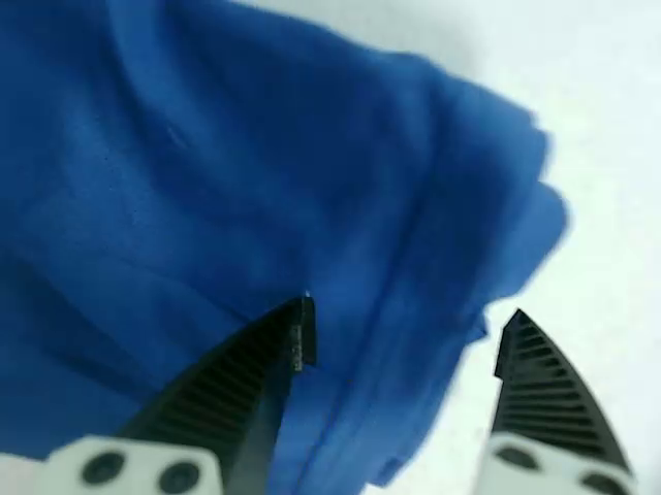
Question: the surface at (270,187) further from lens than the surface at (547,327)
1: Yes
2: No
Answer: 2

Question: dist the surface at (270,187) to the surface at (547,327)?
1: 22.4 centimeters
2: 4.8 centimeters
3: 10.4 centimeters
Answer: 3

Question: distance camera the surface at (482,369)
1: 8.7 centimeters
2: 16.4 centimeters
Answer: 2

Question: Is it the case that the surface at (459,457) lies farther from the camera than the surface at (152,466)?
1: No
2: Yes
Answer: 2

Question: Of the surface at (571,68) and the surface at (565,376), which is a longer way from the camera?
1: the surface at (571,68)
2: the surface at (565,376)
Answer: 1

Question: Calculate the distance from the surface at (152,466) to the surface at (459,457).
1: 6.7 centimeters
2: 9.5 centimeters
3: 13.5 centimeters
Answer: 3

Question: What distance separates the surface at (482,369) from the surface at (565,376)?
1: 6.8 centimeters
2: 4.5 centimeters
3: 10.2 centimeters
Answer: 1

